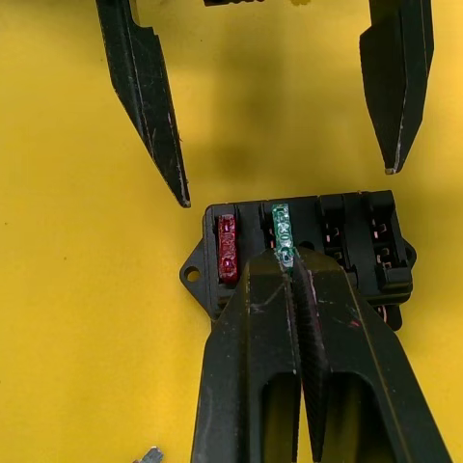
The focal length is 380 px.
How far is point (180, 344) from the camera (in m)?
0.132
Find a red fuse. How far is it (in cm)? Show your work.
Position in the image: (228, 255)
Edge pixels: (228, 214), (228, 283)
Span in pixels = 283 - 214 = 69 px
Real span ≈ 2.2 cm
Depth = focal length × real span / span in pixels = 380 × 2.2 / 69 = 12.1 cm
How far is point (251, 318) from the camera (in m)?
0.067
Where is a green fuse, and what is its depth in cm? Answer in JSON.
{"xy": [284, 250], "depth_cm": 10.3}
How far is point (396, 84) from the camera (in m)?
0.118
